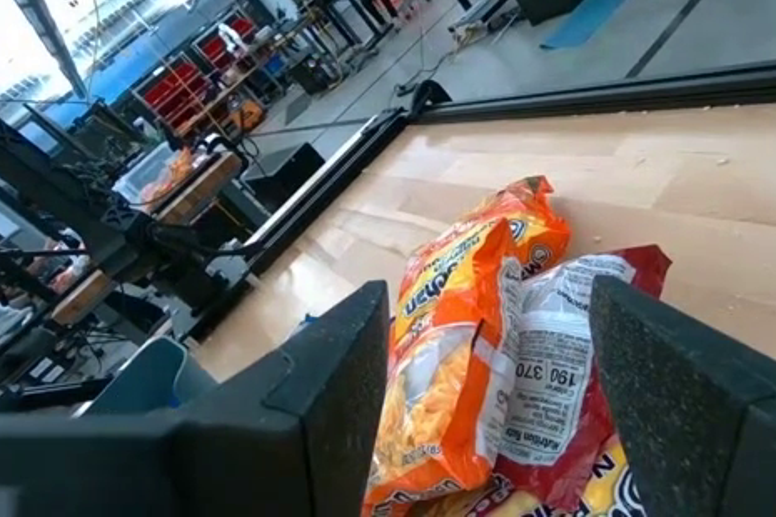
Looking at this frame, should the TCP go left to align with the dark red packet at (574, 367)? (yes/no)
No
how far forward must the claw go to be level with the dark red packet at (574, 367)
0.088 m in the pointing direction.
Which vertical adjustment, up or down in the camera picture, aims the jaws straight at the dark red packet at (574, 367)?
Nudge it down.
Which way is the orange packet at (448, 317) from the fingertips, left or right, and how far?
Estimate: 0.006 m left.
Question for the scene: gripper goes 0.3 m ahead in its facing direction — is the orange packet at (448, 317) still beyond it? (yes/no)
No
